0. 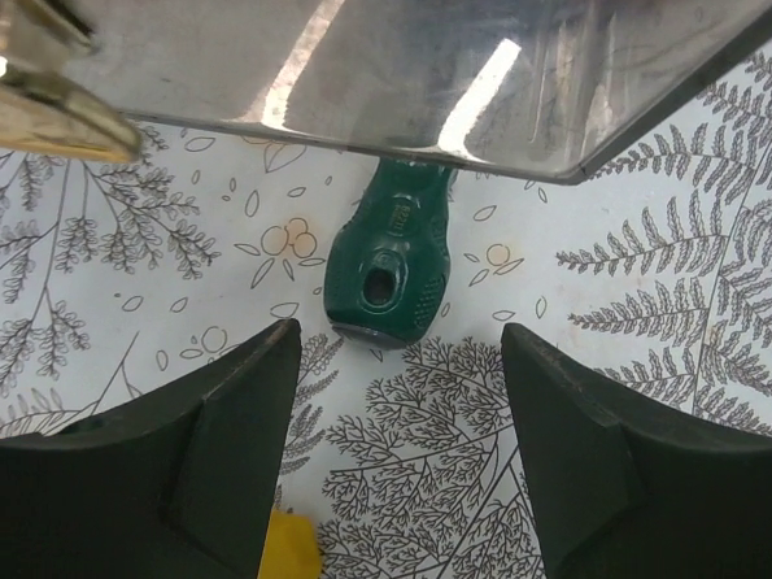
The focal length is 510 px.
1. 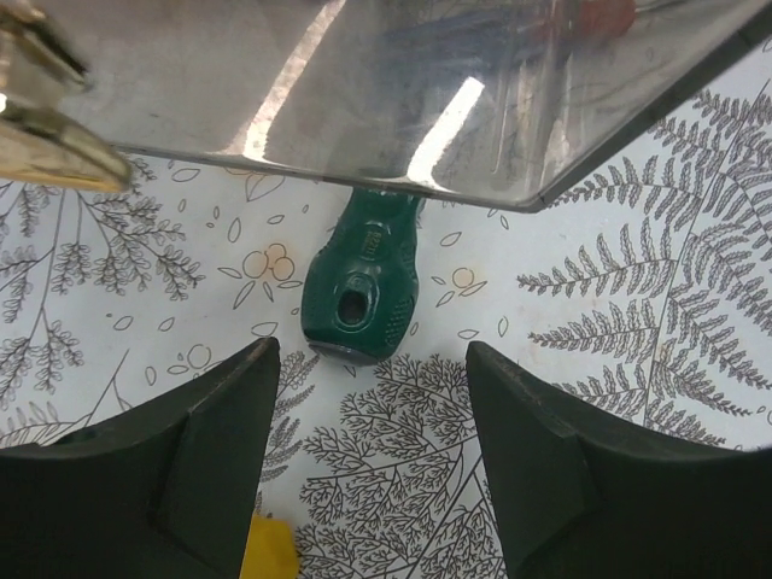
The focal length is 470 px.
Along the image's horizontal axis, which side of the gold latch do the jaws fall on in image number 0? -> Right
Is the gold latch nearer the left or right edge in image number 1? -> Left
